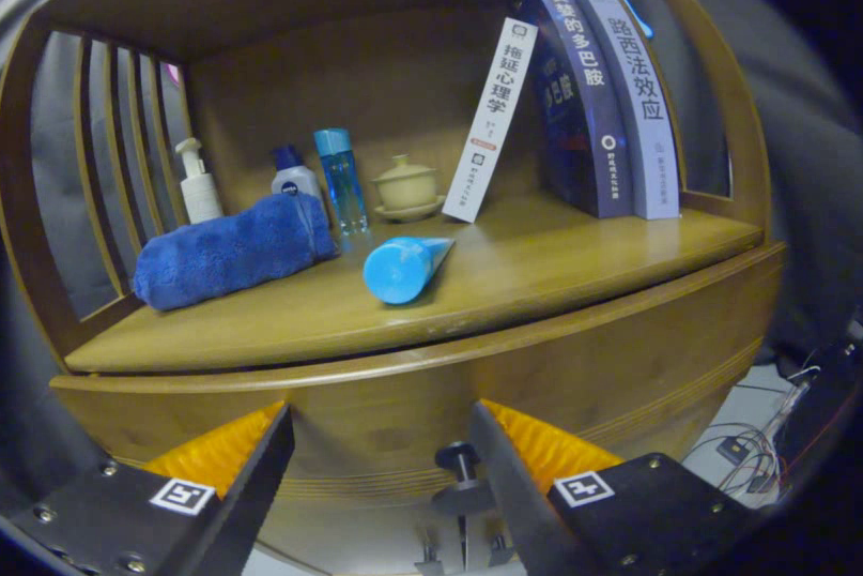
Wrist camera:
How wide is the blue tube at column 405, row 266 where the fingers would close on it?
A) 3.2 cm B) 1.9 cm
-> A
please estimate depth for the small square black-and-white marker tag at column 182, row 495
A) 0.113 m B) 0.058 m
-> B
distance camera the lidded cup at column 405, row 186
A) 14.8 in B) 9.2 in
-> A
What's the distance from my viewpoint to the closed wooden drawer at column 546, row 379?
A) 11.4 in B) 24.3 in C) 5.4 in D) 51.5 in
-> C
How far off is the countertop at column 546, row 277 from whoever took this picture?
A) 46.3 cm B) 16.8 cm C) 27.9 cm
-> B
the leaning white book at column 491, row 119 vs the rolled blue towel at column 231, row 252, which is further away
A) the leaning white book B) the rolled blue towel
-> A
